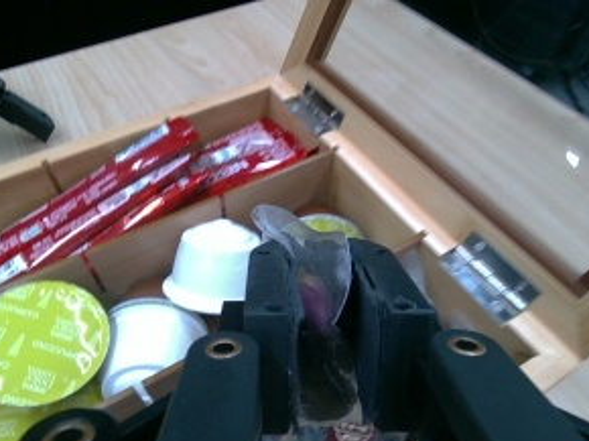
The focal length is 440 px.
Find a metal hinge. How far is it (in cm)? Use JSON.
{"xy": [478, 269], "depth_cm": 19.4}
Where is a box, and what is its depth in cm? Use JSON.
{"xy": [451, 149], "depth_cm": 21.7}
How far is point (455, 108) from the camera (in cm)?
23.6
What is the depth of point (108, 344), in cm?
18.4
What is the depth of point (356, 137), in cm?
24.0
